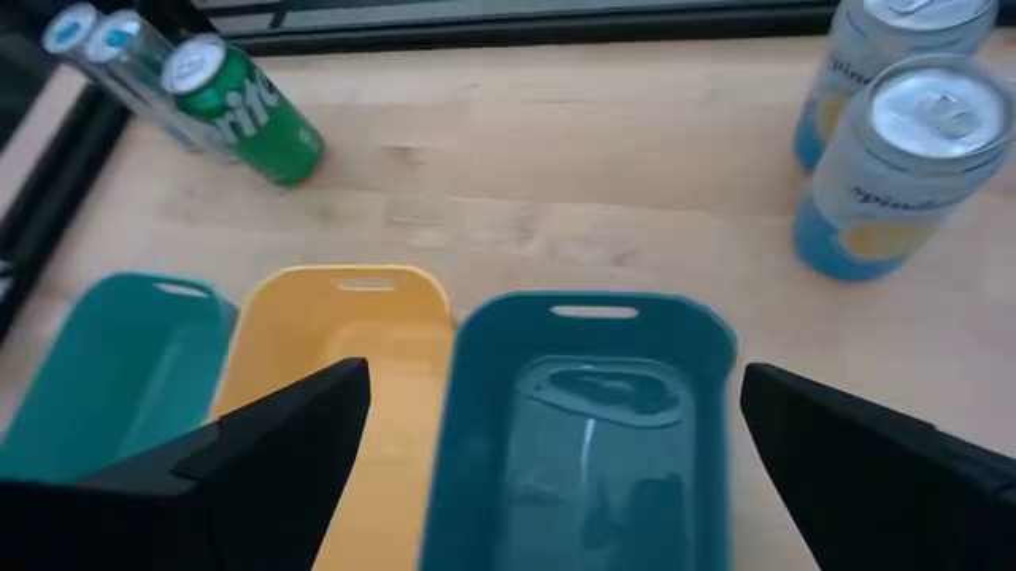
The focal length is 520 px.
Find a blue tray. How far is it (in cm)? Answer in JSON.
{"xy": [580, 429], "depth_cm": 31.9}
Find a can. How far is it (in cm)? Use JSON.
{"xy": [883, 183], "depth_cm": 23.2}
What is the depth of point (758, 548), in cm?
27.5
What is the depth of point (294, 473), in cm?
7.7
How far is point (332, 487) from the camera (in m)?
0.09
